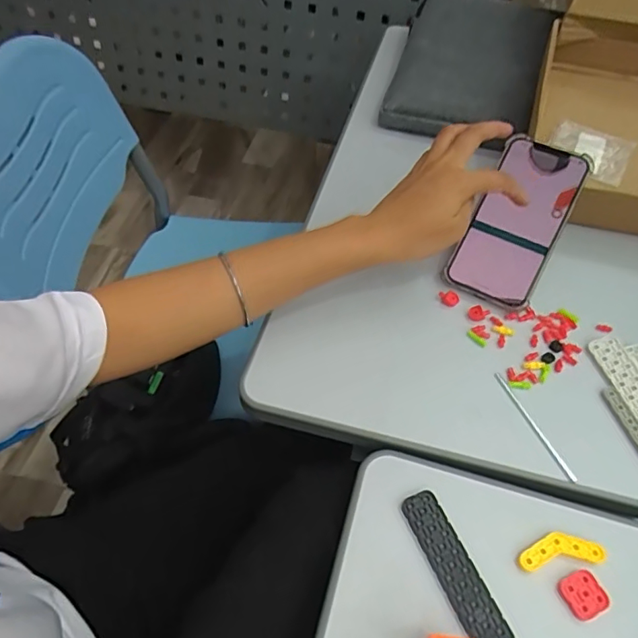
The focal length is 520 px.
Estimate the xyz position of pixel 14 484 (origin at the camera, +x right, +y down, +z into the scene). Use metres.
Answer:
(-0.578, 0.315, 0.990)

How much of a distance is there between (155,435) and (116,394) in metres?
0.073

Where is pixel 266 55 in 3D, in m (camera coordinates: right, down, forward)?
(-0.116, -0.581, 1.149)

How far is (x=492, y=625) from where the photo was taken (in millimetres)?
324

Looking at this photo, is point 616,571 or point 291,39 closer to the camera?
point 616,571

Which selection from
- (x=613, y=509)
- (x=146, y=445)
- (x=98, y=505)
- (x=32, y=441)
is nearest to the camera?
(x=613, y=509)

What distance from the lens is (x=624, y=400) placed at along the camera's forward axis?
0.423 metres

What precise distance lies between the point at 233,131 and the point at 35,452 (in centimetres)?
109.1

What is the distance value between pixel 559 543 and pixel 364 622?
14.3 centimetres

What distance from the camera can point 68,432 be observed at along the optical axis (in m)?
0.782

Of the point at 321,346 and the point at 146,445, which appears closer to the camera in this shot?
the point at 321,346

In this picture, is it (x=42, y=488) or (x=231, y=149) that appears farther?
(x=231, y=149)

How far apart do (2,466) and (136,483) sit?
57.3 centimetres

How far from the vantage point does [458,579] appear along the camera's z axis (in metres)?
0.339

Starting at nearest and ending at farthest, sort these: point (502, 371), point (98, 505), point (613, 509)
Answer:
point (613, 509) < point (502, 371) < point (98, 505)

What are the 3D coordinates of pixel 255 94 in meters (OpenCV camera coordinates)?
(-0.148, -0.524, 1.216)

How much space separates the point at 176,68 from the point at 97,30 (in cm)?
17.7

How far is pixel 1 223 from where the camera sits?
0.562 meters

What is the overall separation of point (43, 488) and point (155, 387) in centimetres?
53.6

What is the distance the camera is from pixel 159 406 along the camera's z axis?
26.01 inches

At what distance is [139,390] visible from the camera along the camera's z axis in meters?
0.656

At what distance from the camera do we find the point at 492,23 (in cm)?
71.0

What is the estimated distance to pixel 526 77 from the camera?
638 millimetres
